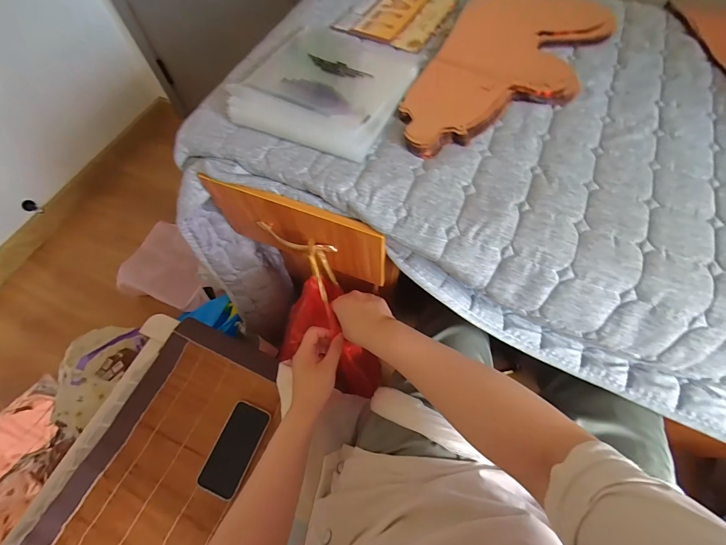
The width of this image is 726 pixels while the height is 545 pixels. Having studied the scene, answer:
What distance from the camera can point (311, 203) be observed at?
44.0 centimetres

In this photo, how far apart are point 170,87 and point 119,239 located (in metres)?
0.699

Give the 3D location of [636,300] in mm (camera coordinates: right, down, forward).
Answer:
(292, 30, 348)

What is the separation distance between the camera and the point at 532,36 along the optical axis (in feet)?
1.708

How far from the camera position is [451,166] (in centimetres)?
41.2

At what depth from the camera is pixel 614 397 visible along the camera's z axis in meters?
0.481

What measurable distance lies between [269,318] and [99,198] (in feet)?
3.632

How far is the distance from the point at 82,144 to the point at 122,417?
68.82 inches

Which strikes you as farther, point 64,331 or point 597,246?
point 64,331

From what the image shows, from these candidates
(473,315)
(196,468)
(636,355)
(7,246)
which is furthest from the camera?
(7,246)

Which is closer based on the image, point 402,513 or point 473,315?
point 402,513

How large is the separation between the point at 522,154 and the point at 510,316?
24.0 cm

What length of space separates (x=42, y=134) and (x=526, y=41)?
1994mm

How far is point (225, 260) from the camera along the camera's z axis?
2.064 ft

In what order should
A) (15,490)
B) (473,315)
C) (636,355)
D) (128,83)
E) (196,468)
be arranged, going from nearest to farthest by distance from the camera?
(636,355) → (473,315) → (196,468) → (15,490) → (128,83)

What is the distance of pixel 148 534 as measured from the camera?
52.0 cm

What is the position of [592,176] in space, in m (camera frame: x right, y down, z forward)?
(0.283, -0.119, 0.402)

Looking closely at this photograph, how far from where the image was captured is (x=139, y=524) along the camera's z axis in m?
0.525

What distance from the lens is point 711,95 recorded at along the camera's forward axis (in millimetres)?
449

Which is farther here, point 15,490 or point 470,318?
point 15,490

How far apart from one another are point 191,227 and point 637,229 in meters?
0.637

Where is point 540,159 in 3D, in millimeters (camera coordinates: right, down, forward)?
(229, -145, 420)

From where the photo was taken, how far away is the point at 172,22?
1.297m
